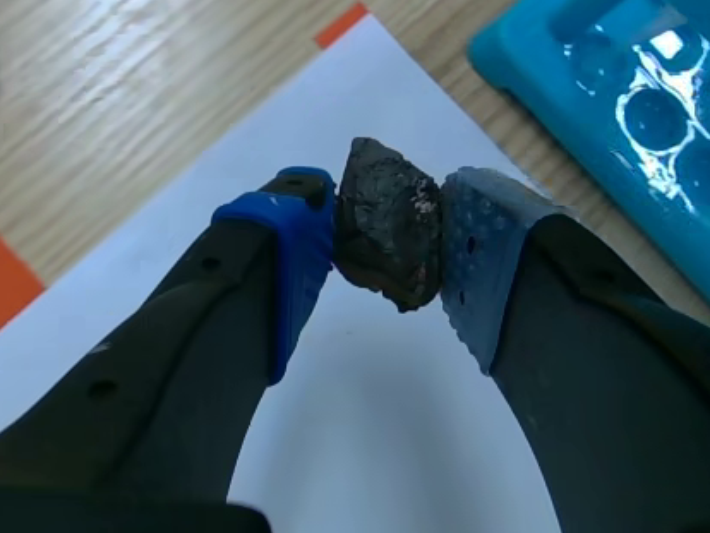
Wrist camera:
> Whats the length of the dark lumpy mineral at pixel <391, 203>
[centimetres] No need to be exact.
I'd say 3 cm.
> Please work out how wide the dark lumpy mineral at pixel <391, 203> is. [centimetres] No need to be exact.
2 cm or so.
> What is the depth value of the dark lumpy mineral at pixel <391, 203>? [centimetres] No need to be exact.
It's 14 cm away.
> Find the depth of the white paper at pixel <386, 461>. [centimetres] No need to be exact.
17 cm.
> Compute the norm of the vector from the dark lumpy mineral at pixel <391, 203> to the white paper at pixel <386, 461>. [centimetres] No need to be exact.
Close to 7 cm.
